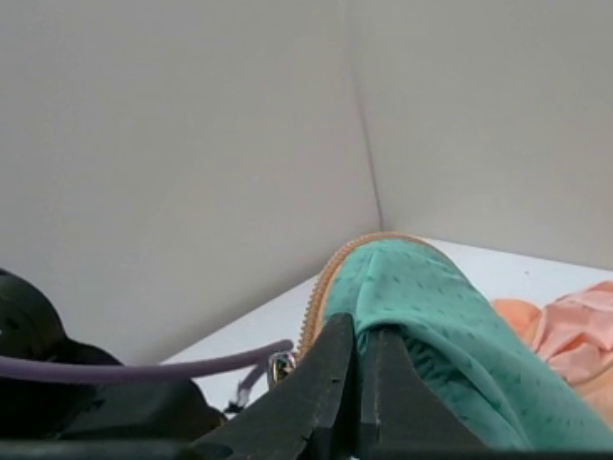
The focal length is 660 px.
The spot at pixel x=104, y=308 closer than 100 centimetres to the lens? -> Yep.
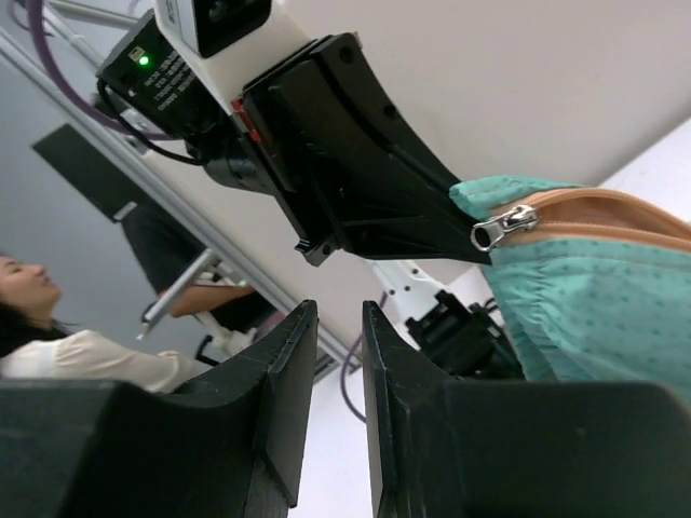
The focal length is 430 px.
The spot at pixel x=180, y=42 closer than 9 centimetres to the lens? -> Nope.
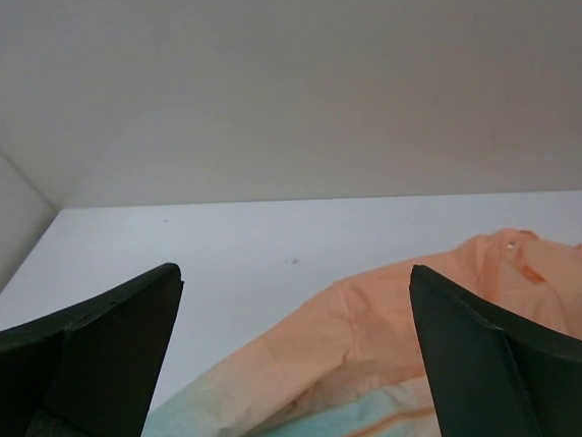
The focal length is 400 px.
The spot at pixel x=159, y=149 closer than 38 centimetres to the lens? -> Nope.
